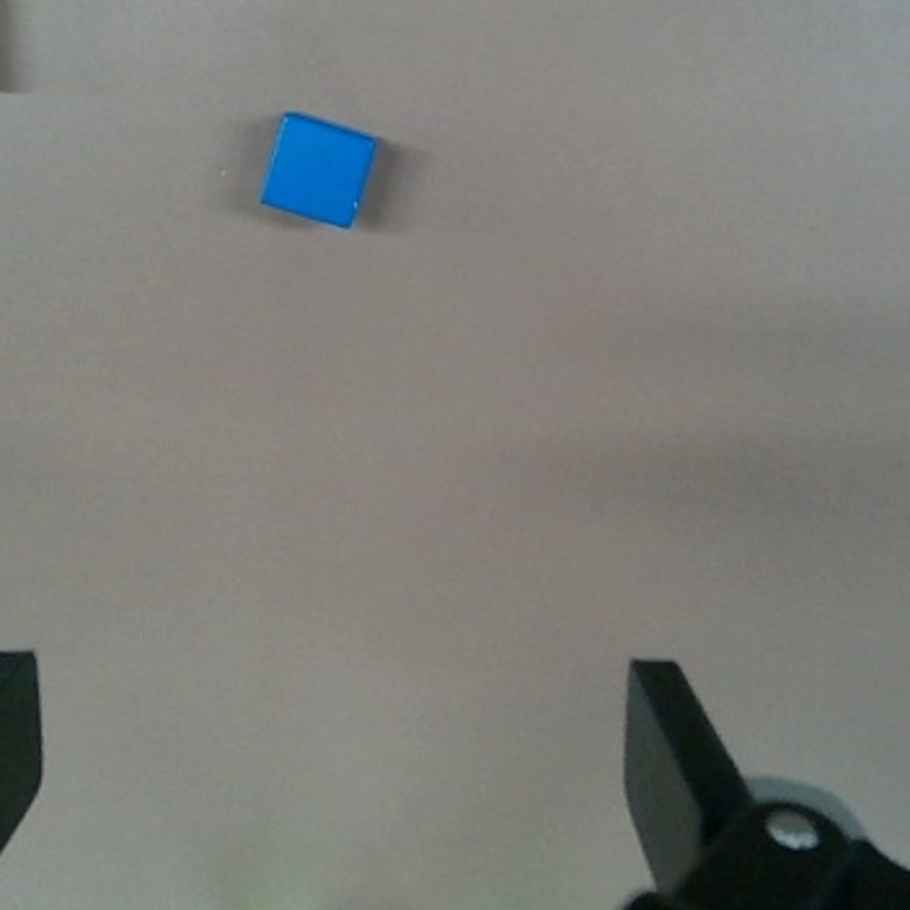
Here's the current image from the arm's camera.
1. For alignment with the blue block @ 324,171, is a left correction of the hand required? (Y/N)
Y
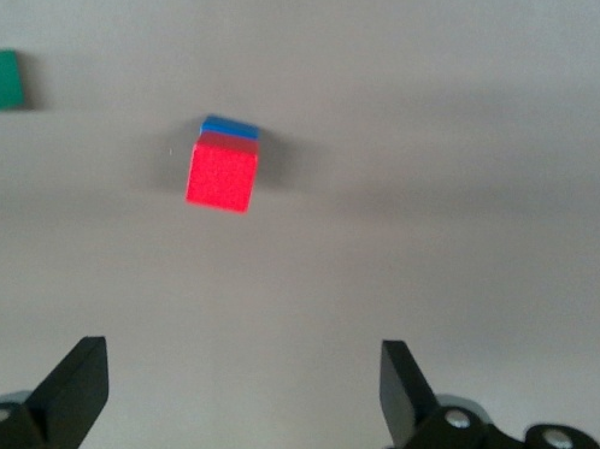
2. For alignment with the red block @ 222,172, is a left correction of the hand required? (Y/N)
Y
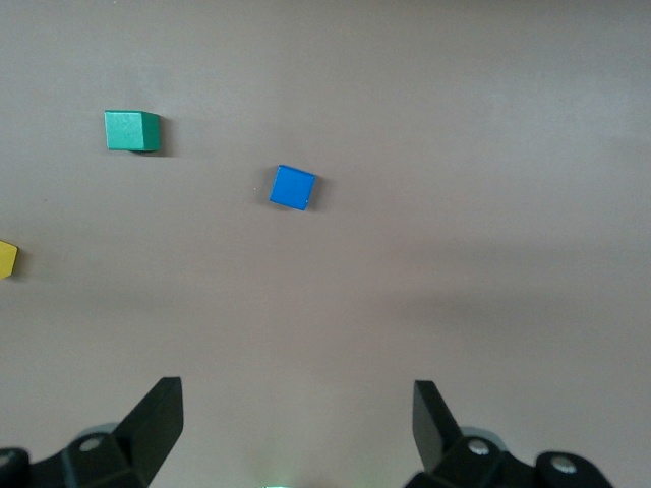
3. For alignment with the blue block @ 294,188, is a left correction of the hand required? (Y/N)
Y
